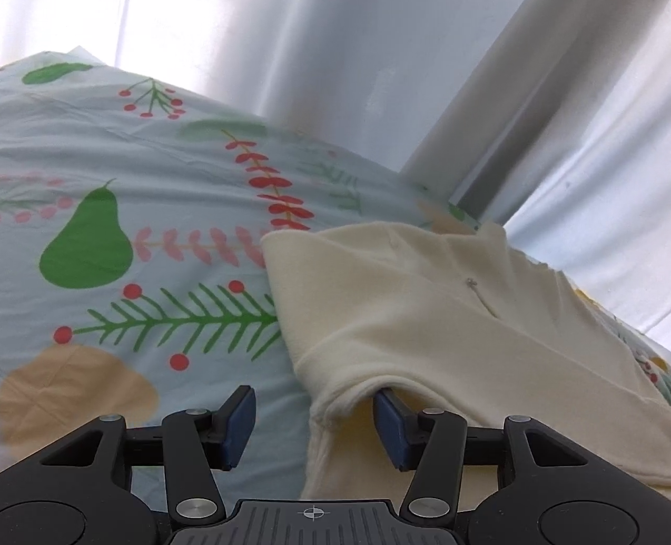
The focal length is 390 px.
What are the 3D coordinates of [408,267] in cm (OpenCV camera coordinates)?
(5.1, -0.4, 27.5)

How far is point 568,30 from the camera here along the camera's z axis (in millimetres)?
264

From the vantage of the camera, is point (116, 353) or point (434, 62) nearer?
point (116, 353)

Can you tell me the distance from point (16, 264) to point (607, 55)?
515mm

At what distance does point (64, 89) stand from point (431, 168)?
0.391m

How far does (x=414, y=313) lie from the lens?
22.5cm

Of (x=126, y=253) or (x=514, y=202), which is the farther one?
(x=514, y=202)

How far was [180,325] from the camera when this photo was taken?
19.5 centimetres

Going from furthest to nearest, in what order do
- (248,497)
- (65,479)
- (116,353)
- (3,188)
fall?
1. (3,188)
2. (116,353)
3. (248,497)
4. (65,479)

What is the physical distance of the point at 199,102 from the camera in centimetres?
34.9

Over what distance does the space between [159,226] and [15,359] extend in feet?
0.408

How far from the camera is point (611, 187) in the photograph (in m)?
0.375

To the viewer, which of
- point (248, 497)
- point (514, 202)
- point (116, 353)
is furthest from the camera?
point (514, 202)

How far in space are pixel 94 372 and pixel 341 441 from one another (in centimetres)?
12.0

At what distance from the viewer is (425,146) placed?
38.3cm

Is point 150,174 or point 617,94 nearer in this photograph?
point 150,174

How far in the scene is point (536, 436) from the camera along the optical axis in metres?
0.083

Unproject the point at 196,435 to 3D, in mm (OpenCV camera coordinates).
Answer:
(-32, 38, 83)

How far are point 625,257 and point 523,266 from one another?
22.3 centimetres

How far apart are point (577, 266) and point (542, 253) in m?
0.061

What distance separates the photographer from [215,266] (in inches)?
9.10

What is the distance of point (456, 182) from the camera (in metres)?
0.416

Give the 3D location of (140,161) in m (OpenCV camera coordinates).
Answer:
(-0.146, -0.086, 0.266)
